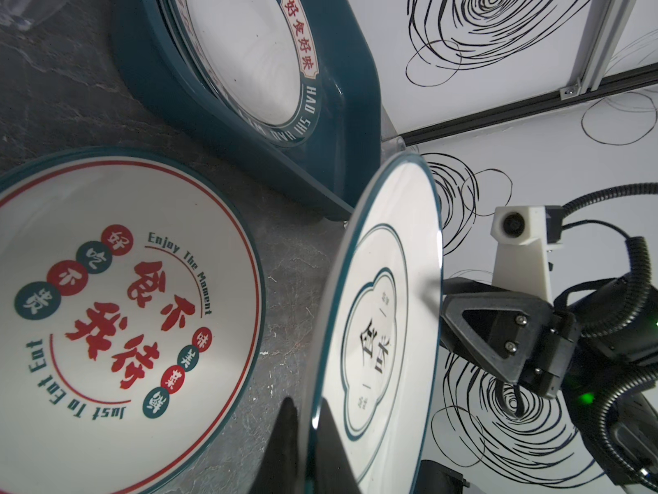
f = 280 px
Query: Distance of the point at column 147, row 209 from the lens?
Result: About 17.4 centimeters
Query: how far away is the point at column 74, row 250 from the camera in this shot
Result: About 14.2 centimeters
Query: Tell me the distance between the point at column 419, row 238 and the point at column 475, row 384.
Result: About 66.0 centimeters
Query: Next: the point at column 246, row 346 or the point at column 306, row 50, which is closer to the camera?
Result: The point at column 246, row 346
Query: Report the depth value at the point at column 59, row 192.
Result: About 13.1 centimeters
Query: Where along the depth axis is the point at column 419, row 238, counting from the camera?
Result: About 19.5 centimeters
